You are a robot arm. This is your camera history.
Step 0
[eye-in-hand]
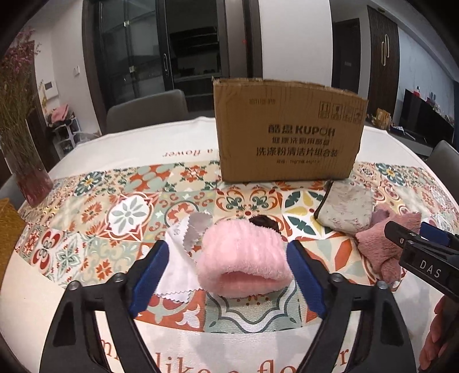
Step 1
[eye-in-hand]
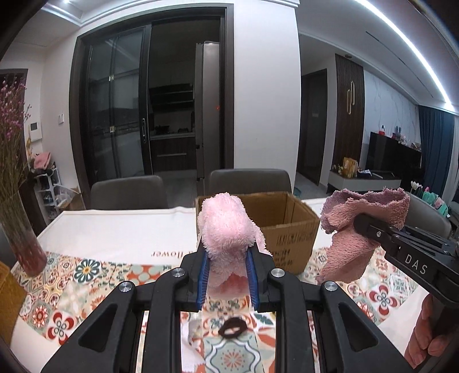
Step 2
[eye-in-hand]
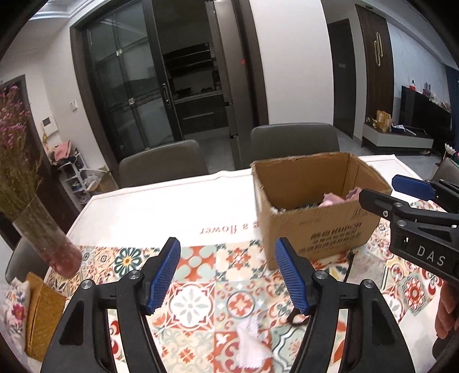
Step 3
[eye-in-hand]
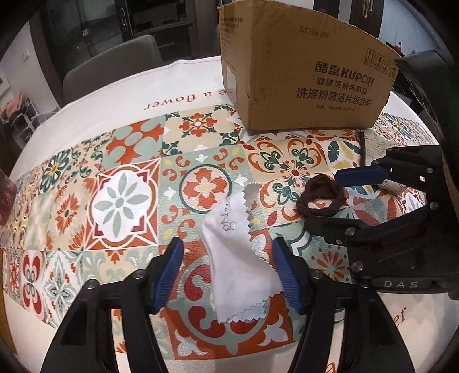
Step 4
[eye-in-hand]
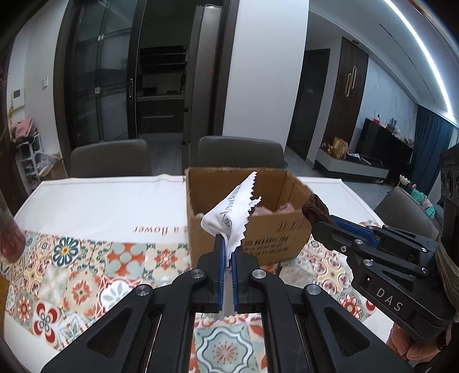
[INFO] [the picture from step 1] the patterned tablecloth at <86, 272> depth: 33 cm
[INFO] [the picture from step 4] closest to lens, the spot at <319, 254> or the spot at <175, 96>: the spot at <319, 254>
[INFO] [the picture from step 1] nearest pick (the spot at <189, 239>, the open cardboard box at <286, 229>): the open cardboard box at <286, 229>
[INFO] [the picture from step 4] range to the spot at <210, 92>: 129 cm
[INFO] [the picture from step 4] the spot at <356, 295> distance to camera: 28 cm
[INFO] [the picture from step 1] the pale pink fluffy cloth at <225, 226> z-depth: 10 cm
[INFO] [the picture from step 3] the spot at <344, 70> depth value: 12 cm
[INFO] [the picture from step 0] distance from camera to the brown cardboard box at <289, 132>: 22 cm
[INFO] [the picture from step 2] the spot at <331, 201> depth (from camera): 31 cm
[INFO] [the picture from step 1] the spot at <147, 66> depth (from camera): 109 cm
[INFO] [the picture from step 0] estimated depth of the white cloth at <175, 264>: 17 cm
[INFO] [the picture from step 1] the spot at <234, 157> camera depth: 144 cm
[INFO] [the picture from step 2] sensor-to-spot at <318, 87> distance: 106 cm
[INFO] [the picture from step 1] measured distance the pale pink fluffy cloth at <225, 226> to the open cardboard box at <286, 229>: 22 cm
